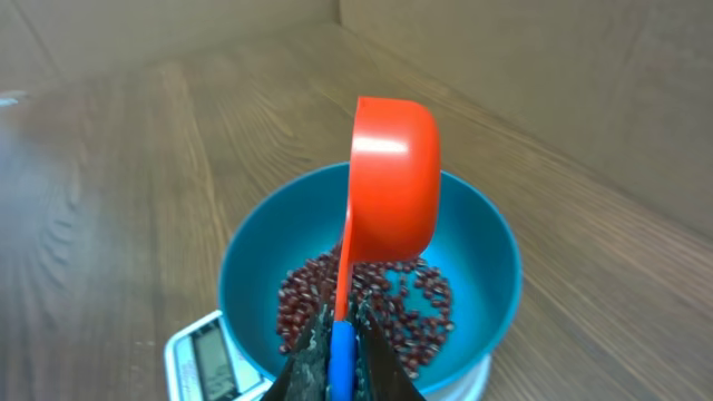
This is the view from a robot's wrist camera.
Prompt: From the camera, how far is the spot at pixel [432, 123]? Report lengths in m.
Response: The spot at pixel [432, 123] sits about 0.125 metres away.

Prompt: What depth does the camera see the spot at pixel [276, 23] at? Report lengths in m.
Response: It's about 0.863 metres away.

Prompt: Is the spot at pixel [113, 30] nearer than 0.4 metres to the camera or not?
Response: No

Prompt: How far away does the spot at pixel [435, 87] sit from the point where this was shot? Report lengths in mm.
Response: Approximately 579 millimetres.

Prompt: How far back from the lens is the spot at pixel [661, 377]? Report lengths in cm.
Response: Depth: 23.4 centimetres.

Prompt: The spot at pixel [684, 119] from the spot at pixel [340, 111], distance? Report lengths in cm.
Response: Just about 39.4 centimetres.

